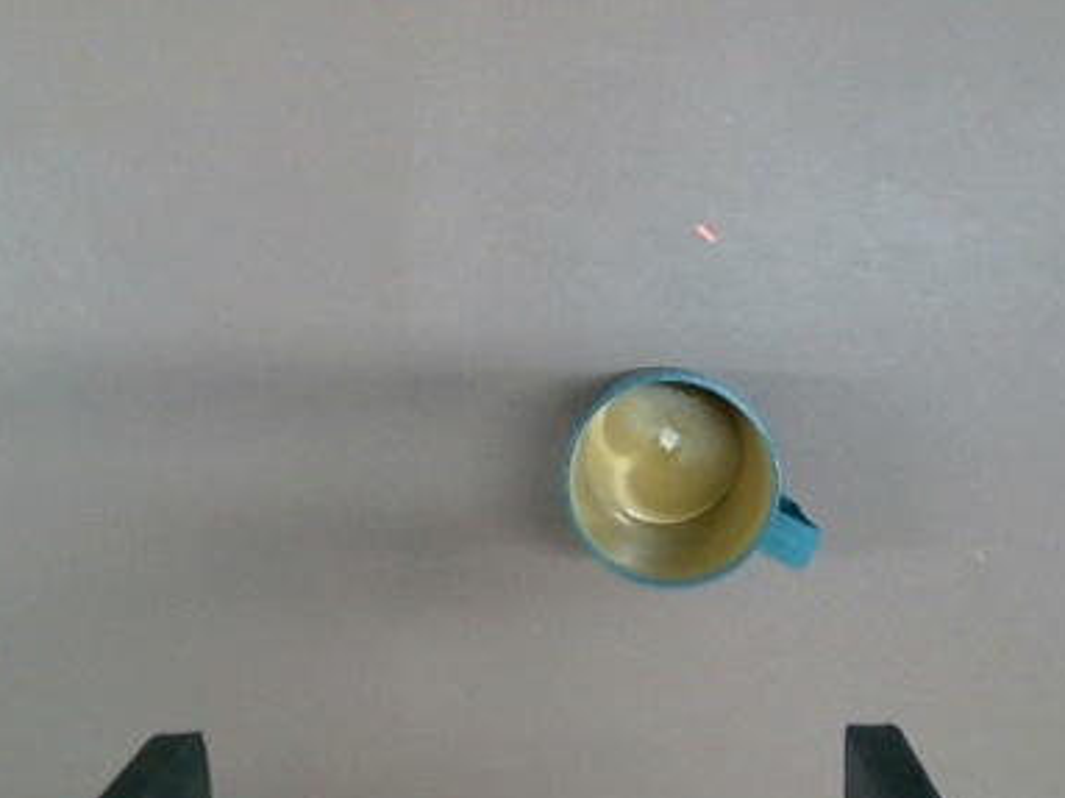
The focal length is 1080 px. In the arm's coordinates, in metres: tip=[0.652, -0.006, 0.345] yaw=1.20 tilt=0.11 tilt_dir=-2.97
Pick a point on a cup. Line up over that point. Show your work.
Cup: at (668, 479)
Going straight down, the gripper lands at: (608, 469)
Gap right in the picture ≈ 0.027 m
Gap up in the picture ≈ -0.005 m
Picture right, in the arm's axes = (cos(yaw), sin(yaw)) = (cos(1.20), sin(1.20)) = (0.362, 0.932)
Picture up, in the arm's axes = (-sin(yaw), cos(yaw)) = (-0.932, 0.362)
Move = gap right × picture right + gap up × picture up = 0.027 × (0.362, 0.932) + (-0.005) × (-0.932, 0.362) = (0.014, 0.023) m
Goal = tip + move = (0.652, -0.006) + (0.014, 0.023) = (0.666, 0.017) m
Distance to move = √(0.014² + 0.023²) = 0.027 m
Already lined up (within 0.02 m)? 0.027 ≥ 0.02, so no
